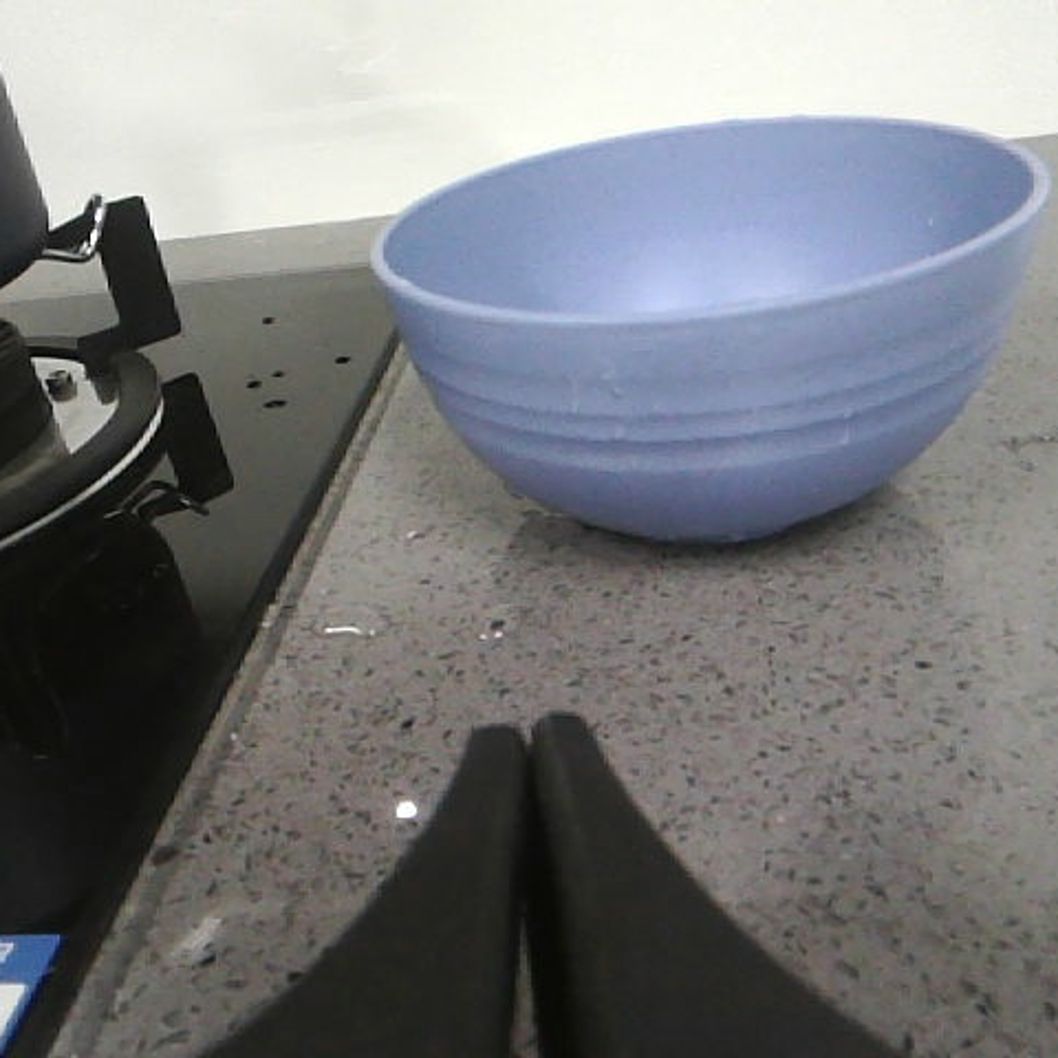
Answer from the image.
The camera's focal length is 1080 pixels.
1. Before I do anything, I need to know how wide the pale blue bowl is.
The pale blue bowl: about 12.0cm.
